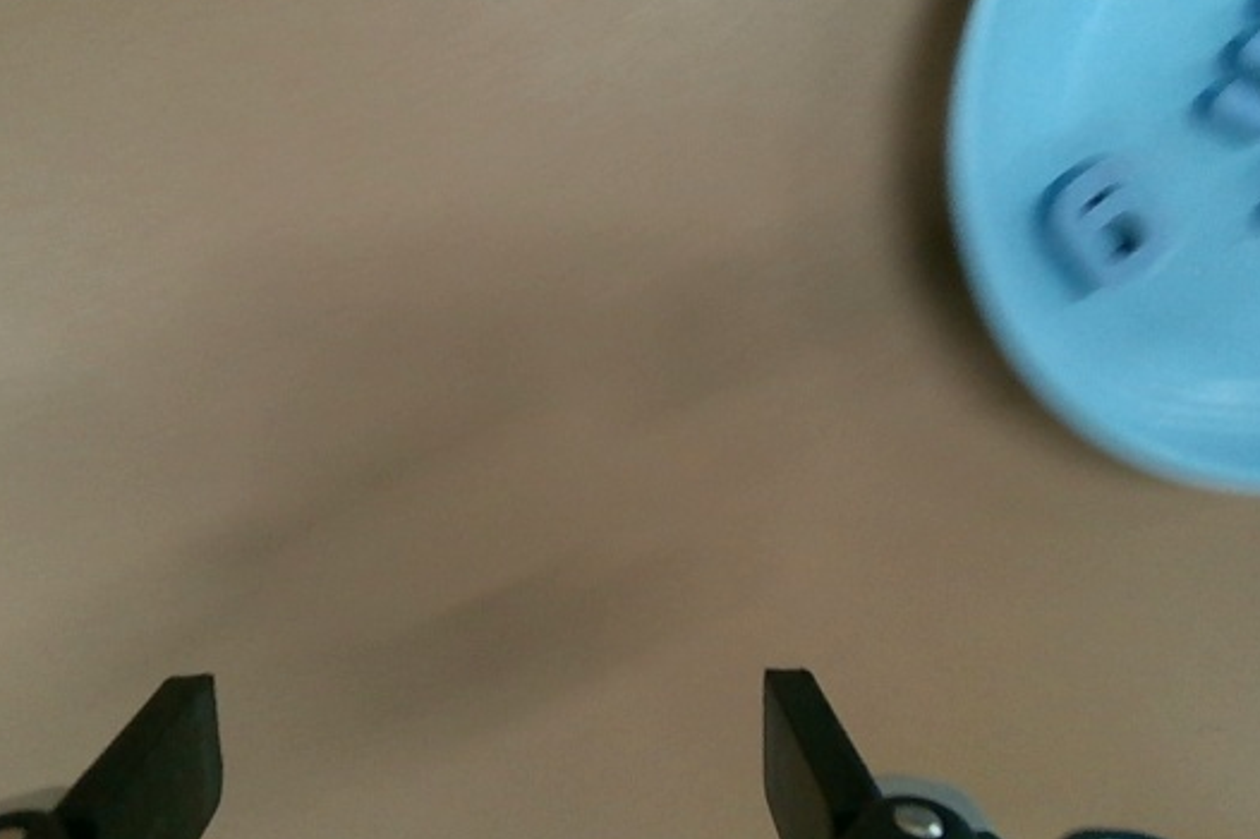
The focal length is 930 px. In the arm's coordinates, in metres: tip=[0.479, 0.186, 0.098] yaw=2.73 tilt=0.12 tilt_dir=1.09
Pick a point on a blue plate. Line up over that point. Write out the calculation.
Blue plate: pixel (1134, 70)
Going straight down, the gripper lands at: (512, 477)
Error right in the picture ≈ 0.162 m
Error up in the picture ≈ 0.110 m
Picture right, in the arm's axes = (cos(yaw), sin(yaw)) = (cos(2.73), sin(2.73)) = (-0.916, 0.400)
Picture up, in the arm's axes = (-sin(yaw), cos(yaw)) = (-0.400, -0.916)
Move = error right · picture right + error up · picture up = 0.162 · (-0.916, 0.400) + 0.110 · (-0.400, -0.916) = (-0.192, -0.036) m
Target = tip + move = (0.479, 0.186) + (-0.192, -0.036) = (0.287, 0.150) m
Distance to move = √((-0.192)² + (-0.036)²) = 0.195 m
Lined up already (within 0.02 m)? 0.195 ≥ 0.02, so no
